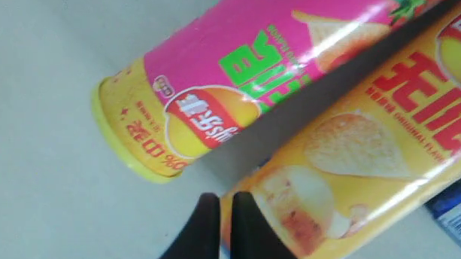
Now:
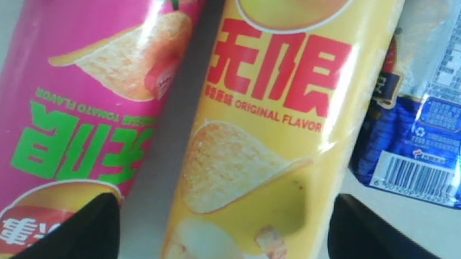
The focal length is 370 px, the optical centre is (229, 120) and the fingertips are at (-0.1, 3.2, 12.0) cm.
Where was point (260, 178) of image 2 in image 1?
[382, 172]
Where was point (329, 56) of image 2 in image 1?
out of view
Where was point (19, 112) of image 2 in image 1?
[246, 31]
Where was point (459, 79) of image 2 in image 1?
out of view
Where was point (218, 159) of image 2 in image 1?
[355, 143]
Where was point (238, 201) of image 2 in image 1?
[354, 177]
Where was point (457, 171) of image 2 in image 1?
out of view
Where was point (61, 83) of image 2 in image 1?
[289, 30]
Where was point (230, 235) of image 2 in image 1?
[333, 195]
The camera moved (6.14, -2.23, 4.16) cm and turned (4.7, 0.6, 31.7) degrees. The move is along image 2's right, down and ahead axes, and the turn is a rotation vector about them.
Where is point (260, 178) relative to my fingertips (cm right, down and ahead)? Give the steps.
In image 1: (382, 172)
Lens distortion: small
Corrected for the turn = (382, 172) rotated by (-4.7, -0.6, -31.7) degrees = (391, 114)
Parallax in x = 391 - 260 = 131 px
Pixels from centre = 391 - 229 = 162 px
Depth = (focal length * move right - pixels from centre * move ahead) / parallax = (370 * 6.14 - 162 * 4.16) / 131 = (2271.8 - 673.92) / 131 = 1597.88 / 131 = 12.2 cm
Right of the camera = (x - centre x) * depth / focal length = (260 - 229) * 12.2 / 370 = 1.0 cm
Down from the camera = (y - centre y) * depth / focal length = (178 - 120) * 12.2 / 370 = 1.9 cm
Offset = (right, down, depth) - fingertips = (1.0, 1.9, 12.2) - (-0.1, 3.2, 12.0) = (1.1, -1.3, 0.2) cm
Between the fingers? maybe
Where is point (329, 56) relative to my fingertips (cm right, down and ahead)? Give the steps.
In image 1: out of view, so can't triangulate
Depth by eye ~ 12.0 cm
Right of the camera = (x - centre x) * depth / focal length = (329 - 229) * 12.0 / 370 = 3.2 cm
Down from the camera = (y - centre y) * depth / focal length = (56 - 120) * 12.0 / 370 = -2.1 cm
Offset = (right, down, depth) - fingertips = (3.2, -2.1, 12.0) - (-0.1, 3.2, 12.0) = (3.3, -5.3, 0.0) cm
Between the fingers? no
